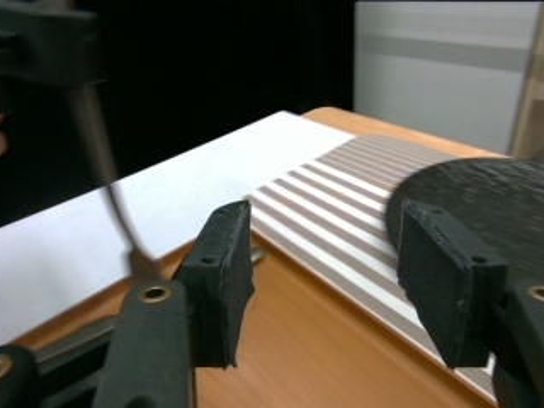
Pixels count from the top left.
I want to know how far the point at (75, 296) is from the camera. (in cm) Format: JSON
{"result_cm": 33.9}

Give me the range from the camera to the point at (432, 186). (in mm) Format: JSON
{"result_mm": 359}

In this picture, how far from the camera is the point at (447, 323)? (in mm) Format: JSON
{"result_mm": 74}

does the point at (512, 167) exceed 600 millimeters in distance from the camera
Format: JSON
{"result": false}

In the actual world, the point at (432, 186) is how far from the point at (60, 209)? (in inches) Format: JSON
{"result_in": 17.2}

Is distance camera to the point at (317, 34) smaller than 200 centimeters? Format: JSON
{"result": true}

